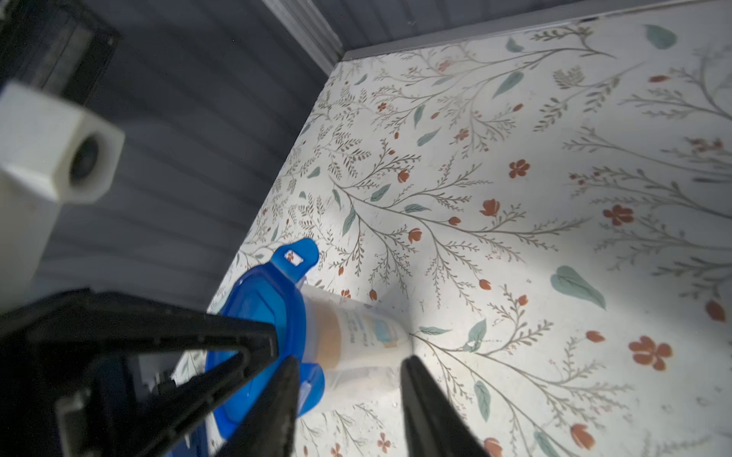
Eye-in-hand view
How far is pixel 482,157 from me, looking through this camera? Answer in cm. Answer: 25.4
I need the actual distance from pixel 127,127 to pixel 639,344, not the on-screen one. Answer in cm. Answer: 61.1
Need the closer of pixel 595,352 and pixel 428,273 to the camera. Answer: pixel 595,352
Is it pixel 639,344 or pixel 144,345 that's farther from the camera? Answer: pixel 639,344
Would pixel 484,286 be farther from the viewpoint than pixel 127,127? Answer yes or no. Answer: no
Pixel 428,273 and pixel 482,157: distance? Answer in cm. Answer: 12.0
